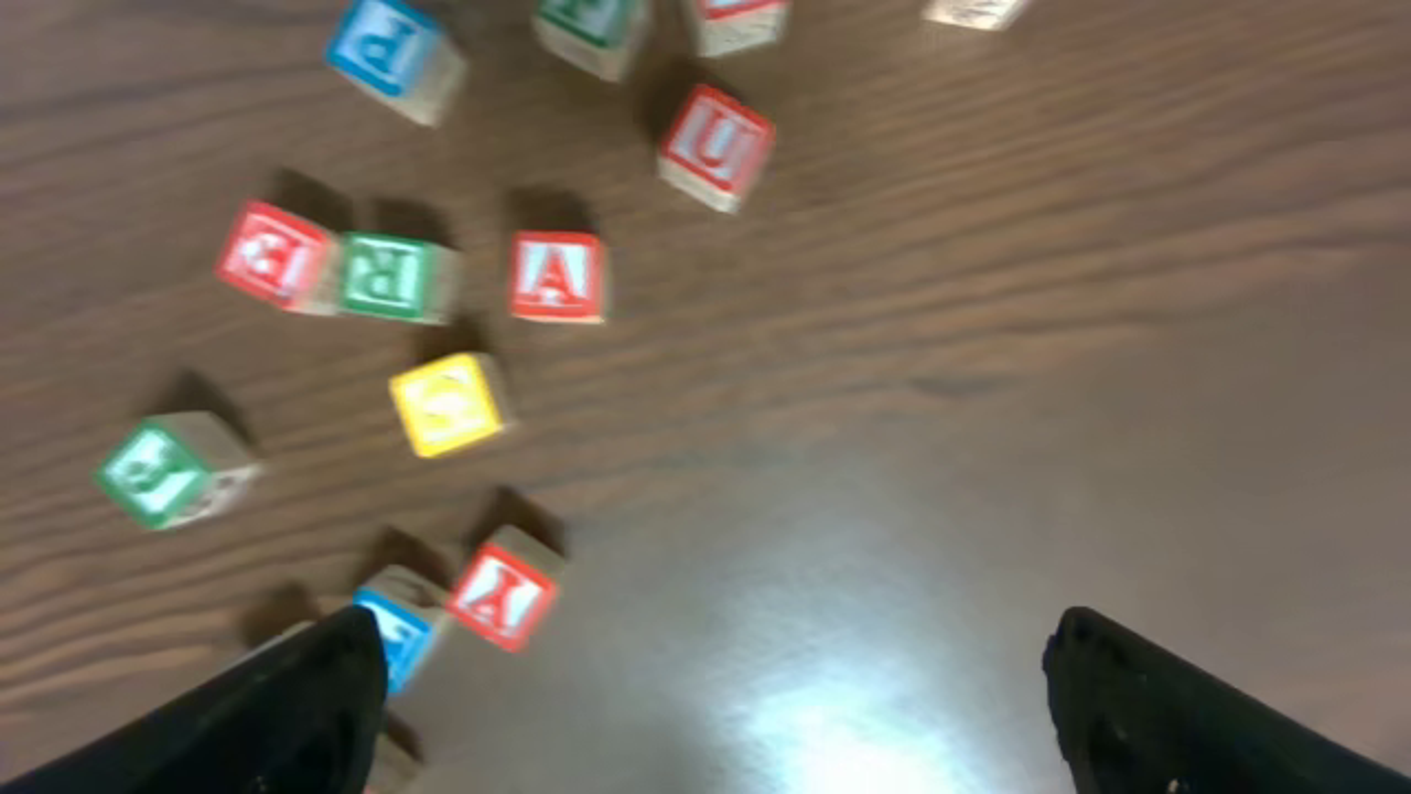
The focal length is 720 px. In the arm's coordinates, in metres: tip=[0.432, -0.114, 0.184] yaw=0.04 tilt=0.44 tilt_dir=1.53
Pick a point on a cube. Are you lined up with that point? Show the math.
Cube: at (179, 473)
Going straight down, the gripper lands at: (689, 473)
Offset right in the picture ≈ -0.178 m
Offset up in the picture ≈ 0.002 m
Picture right, in the arm's axes = (cos(yaw), sin(yaw)) = (cos(0.04), sin(0.04)) = (0.999, 0.040)
Picture up, in the arm's axes = (-sin(yaw), cos(yaw)) = (-0.040, 0.999)
Move = offset right · picture right + offset up · picture up = -0.178 · (0.999, 0.040) + 0.002 · (-0.040, 0.999) = (-0.178, -0.005) m
Target = tip + move = (0.432, -0.114) + (-0.178, -0.005) = (0.254, -0.119) m
Length of the move = √((-0.178)² + (-0.005)²) = 0.178 m
Lined up (within 0.02 m)? 0.178 ≥ 0.02, so no
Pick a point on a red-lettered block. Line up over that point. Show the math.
Red-lettered block: at (281, 250)
Going straight down, the gripper lands at: (689, 473)
Offset right in the picture ≈ -0.142 m
Offset up in the picture ≈ 0.080 m
Picture right, in the arm's axes = (cos(yaw), sin(yaw)) = (cos(0.04), sin(0.04)) = (0.999, 0.040)
Picture up, in the arm's axes = (-sin(yaw), cos(yaw)) = (-0.040, 0.999)
Move = offset right · picture right + offset up · picture up = -0.142 · (0.999, 0.040) + 0.080 · (-0.040, 0.999) = (-0.145, 0.074) m
Target = tip + move = (0.432, -0.114) + (-0.145, 0.074) = (0.287, -0.040) m
Length of the move = √((-0.145)² + 0.074²) = 0.163 m
Lined up to begin with (within 0.02 m)? 0.163 ≥ 0.02, so no
